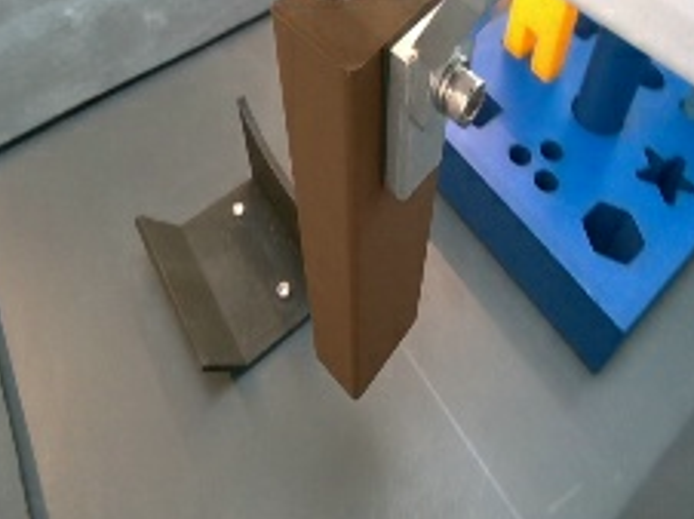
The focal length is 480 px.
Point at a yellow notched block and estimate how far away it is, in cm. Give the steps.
Location: (541, 23)
Edges: (507, 21), (569, 38)
Apparent span = √((569 - 507)² + (38 - 21)²) = 64 px
Real span ≈ 5.6 cm
Depth = focal length × real span / apparent span = 480 × 5.6 / 64 = 42.0 cm
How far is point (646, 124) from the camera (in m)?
0.397
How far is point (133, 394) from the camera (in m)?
0.344
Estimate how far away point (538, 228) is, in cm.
34.7
